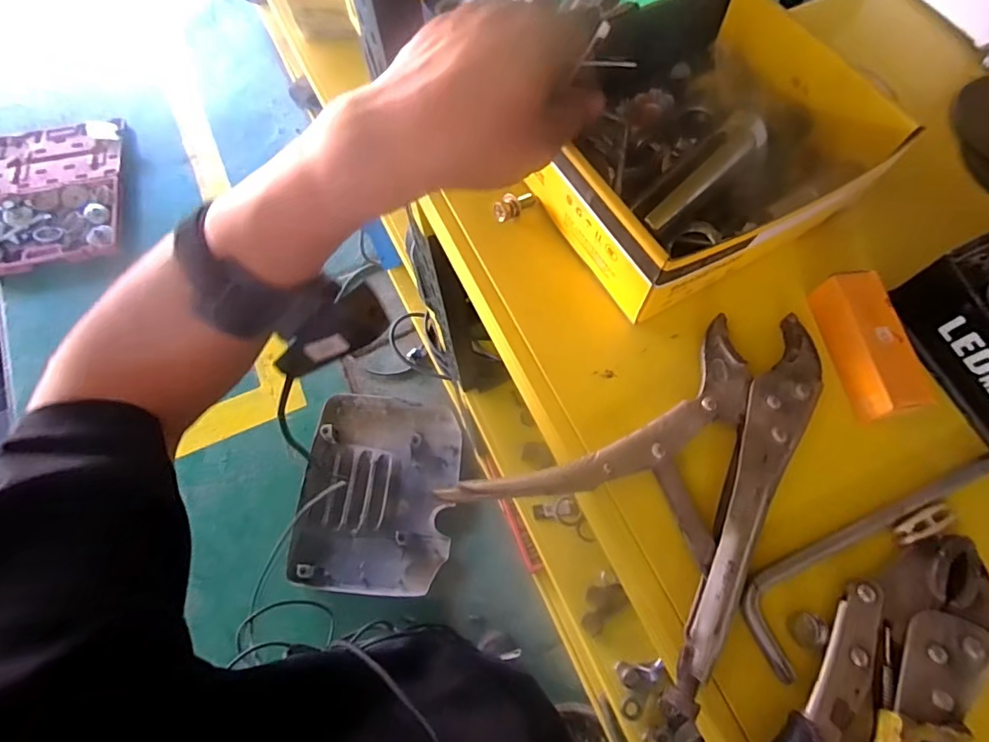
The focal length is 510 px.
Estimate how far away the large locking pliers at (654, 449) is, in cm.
27.6
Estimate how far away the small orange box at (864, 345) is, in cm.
28.9
